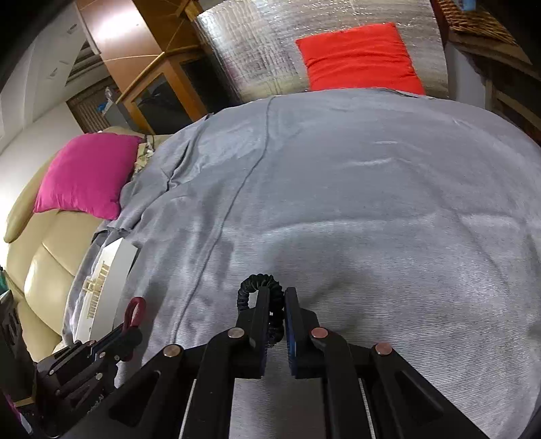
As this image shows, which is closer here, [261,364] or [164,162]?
[261,364]

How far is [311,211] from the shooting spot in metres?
0.244

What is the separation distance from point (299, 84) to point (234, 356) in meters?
0.983

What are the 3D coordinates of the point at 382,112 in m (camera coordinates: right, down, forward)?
(0.243, -0.282, 0.356)

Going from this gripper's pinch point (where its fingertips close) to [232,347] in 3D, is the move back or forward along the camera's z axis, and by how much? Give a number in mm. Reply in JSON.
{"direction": "back", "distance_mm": 59}

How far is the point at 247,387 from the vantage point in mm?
140

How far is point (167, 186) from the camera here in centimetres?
53.8

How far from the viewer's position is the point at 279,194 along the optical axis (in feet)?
0.960

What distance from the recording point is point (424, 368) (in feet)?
0.316

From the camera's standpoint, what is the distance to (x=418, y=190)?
0.194 m

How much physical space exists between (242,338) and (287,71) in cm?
98.1

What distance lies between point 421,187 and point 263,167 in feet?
0.896

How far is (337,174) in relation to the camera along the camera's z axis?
0.893 feet

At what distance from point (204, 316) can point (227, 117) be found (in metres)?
0.544

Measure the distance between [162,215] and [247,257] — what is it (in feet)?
0.828

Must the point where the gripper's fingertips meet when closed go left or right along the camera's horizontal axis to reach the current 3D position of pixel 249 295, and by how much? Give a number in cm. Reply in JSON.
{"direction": "left", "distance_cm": 1.9}

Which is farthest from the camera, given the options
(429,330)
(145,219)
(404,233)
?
(145,219)

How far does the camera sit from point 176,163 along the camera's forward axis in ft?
1.759

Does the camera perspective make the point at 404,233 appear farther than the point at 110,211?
No

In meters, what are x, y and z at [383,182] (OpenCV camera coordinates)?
(0.136, -0.070, 0.226)

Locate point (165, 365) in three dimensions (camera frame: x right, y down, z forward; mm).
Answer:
(-39, 46, 57)

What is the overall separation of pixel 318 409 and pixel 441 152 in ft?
1.152

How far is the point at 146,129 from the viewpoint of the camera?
833 millimetres

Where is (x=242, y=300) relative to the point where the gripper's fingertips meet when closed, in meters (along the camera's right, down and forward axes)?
(-0.024, 0.008, 0.015)

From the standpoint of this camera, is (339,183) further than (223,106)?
No

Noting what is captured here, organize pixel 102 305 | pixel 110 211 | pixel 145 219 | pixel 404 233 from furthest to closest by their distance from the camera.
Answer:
pixel 110 211 > pixel 145 219 > pixel 102 305 > pixel 404 233

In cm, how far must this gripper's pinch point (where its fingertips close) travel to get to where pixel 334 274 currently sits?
7.4
